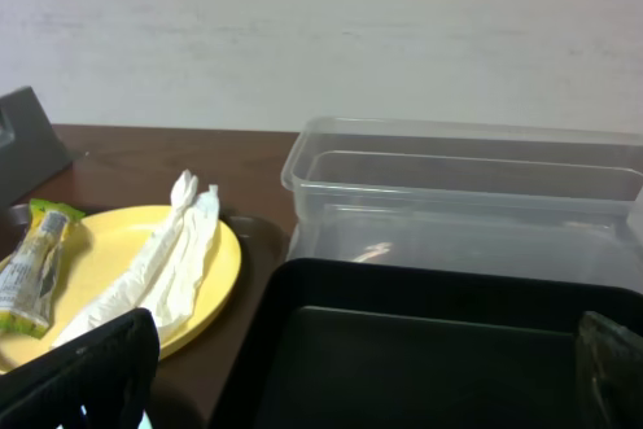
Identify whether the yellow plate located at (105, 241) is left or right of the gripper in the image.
Left
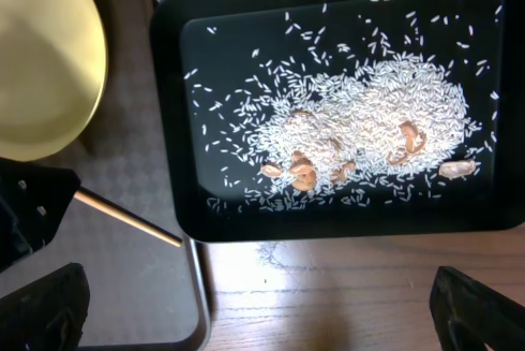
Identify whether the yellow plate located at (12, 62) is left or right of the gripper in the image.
Left
